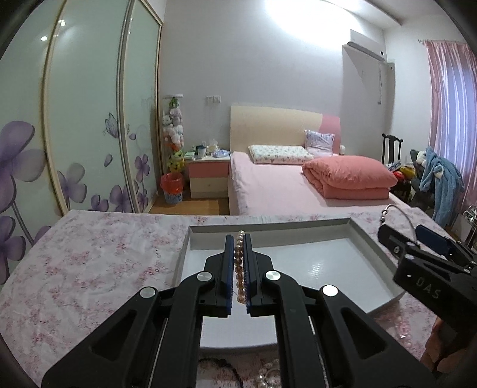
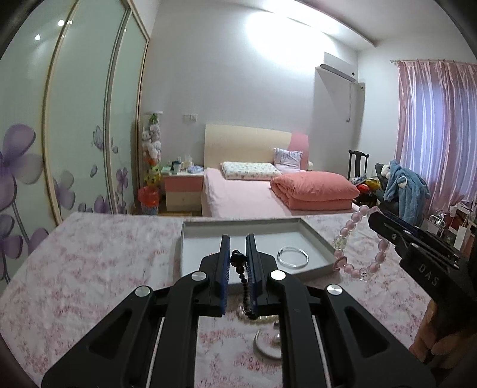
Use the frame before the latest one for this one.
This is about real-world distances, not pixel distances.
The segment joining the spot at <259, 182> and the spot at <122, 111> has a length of 122.2 cm.
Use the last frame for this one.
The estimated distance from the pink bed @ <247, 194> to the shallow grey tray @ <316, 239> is 118.5 cm.
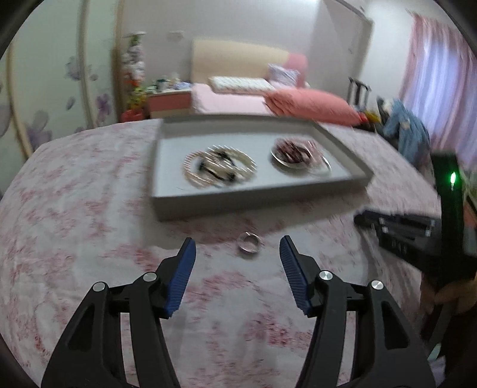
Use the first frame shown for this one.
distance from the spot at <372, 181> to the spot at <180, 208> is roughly 177.2 cm
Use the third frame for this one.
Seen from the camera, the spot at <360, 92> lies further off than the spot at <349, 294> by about 191.6 cm.
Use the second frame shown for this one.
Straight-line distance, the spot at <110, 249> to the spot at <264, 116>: 236.6 cm.
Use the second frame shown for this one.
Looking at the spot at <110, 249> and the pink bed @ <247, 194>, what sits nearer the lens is the spot at <110, 249>.
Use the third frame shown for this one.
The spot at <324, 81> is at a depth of 216.3 cm.
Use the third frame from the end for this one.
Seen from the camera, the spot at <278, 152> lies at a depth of 183.9 cm.
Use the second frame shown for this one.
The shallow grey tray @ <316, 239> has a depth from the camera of 42.8 cm.
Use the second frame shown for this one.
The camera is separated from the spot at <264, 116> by 228.8 cm.
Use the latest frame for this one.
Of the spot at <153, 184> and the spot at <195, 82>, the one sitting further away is the spot at <195, 82>.
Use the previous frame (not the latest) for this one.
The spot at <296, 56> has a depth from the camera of 206.4 cm.
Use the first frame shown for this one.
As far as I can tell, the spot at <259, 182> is 138.7 cm from the camera.
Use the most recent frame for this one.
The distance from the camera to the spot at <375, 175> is 31.1 cm.
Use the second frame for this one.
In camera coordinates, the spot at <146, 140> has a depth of 188.3 cm.
